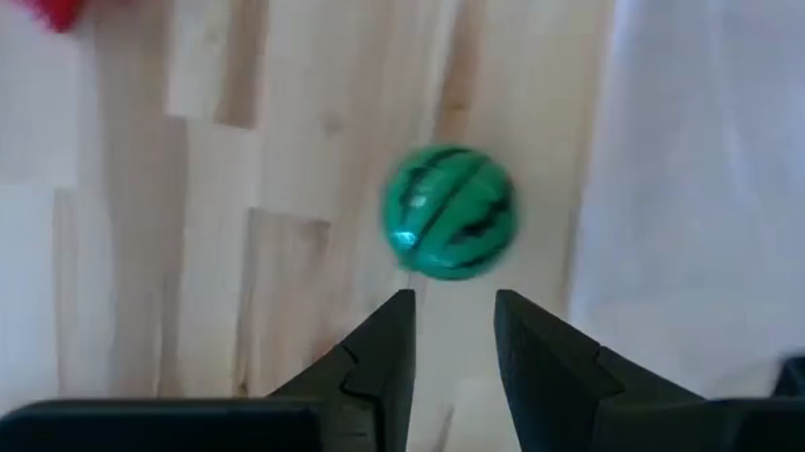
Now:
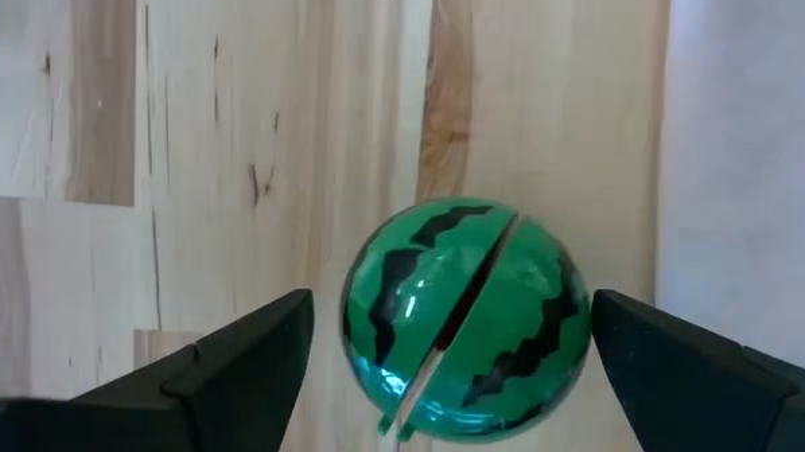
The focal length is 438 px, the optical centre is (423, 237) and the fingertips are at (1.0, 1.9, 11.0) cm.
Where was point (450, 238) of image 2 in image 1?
[446, 164]
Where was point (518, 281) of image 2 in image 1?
[479, 192]
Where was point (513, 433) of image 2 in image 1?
[470, 275]
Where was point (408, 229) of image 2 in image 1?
[423, 158]
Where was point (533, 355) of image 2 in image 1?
[482, 227]
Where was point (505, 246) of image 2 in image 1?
[476, 172]
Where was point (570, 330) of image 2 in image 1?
[503, 218]
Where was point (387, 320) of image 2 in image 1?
[408, 203]
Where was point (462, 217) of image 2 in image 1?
[454, 153]
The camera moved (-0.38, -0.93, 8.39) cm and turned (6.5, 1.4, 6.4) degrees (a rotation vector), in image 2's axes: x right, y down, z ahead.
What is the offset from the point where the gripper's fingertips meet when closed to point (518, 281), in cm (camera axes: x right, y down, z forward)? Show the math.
In image 1: (479, 192)
Lens distortion: small
Corrected for the turn = (479, 192) rotated by (-6.5, -1.4, -6.4) degrees = (465, 236)
Parallax in x = 465 − 518 = -53 px
Pixels from centre = 465 − 423 = 42 px
Depth = (focal length × move right − pixels from centre × move ahead) ÷ parallax = (438 × (-0.38) − 42 × 8.39) ÷ (-53) = (-166.44 − 352.38) ÷ (-53) = -518.82 ÷ (-53) = 9.8 cm
Right of the camera = (x − centre x) × depth ÷ focal length = (518 − 423) × 9.8 ÷ 438 = 2.1 cm
Down from the camera = (y − centre y) × depth ÷ focal length = (281 − 237) × 9.8 ÷ 438 = 1.0 cm
From the fingertips = (right, down, depth) − fingertips = (2.1, 1.0, 9.8) − (1.0, 1.9, 11.0) = (1.1, -0.9, -1.2) cm
Between the fingers? maybe
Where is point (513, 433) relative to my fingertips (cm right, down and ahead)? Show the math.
In image 1: (470, 275)
Lens distortion: small
Corrected for the turn = (470, 275) rotated by (-6.5, -1.4, -6.4) degrees = (467, 321)
Parallax in y = 321 − 433 = -112 px
Pixels from centre = 321 − 237 = 84 px
Depth = (focal length × move down − pixels from centre × move ahead) ÷ parallax = (438 × (-0.93) − 84 × 8.39) ÷ (-112) = (-407.34 − 704.76) ÷ (-112) = -1112.1 ÷ (-112) = 9.9 cm
Right of the camera = (x − centre x) × depth ÷ focal length = (513 − 423) × 9.9 ÷ 438 = 2.0 cm
Down from the camera = (y − centre y) × depth ÷ focal length = (433 − 237) × 9.9 ÷ 438 = 4.4 cm
From the fingertips = (right, down, depth) − fingertips = (2.0, 4.4, 9.9) − (1.0, 1.9, 11.0) = (1.0, 2.5, -1.1) cm
Between the fingers? no
